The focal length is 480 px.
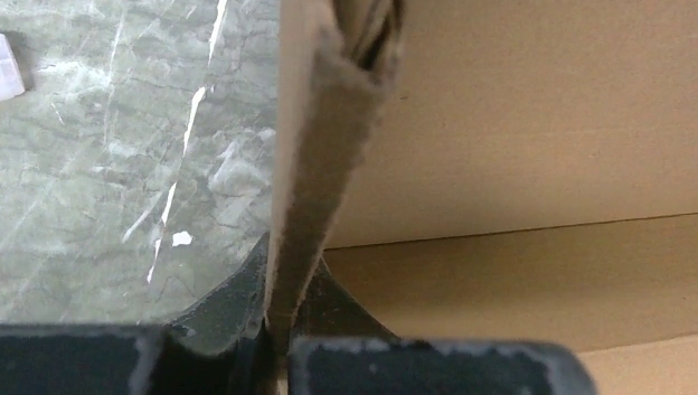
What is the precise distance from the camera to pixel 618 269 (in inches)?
9.27

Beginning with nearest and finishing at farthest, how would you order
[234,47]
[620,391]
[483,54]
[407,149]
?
[483,54]
[407,149]
[234,47]
[620,391]

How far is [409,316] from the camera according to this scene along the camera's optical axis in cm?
20.6

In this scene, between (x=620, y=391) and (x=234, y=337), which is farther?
(x=620, y=391)

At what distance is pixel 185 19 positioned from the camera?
0.190 meters

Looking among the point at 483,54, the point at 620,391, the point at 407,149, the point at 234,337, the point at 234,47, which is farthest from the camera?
the point at 620,391

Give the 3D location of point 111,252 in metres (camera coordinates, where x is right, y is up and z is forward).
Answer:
(-0.094, -0.022, 0.185)

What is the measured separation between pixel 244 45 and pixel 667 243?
222 millimetres

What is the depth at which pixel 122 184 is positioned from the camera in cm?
18.5

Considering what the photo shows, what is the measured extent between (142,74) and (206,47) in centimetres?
2.8

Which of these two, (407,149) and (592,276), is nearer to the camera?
(407,149)

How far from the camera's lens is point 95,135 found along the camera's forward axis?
180 millimetres

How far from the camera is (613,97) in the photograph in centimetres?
16.3

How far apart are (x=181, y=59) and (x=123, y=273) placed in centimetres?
8.9

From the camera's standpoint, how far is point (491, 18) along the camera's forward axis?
4.99 inches

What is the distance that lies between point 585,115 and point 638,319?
0.113 m

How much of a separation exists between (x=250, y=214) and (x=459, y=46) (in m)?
0.113

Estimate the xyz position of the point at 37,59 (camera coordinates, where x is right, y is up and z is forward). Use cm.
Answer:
(-11.7, 5.2, 17.1)

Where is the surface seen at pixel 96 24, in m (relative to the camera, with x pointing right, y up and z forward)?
(-0.098, 0.067, 0.178)

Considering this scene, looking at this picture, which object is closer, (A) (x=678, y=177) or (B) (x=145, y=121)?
(B) (x=145, y=121)

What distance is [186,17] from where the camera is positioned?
0.190m

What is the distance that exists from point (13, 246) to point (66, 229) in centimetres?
1.9

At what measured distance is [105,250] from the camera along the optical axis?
0.184m
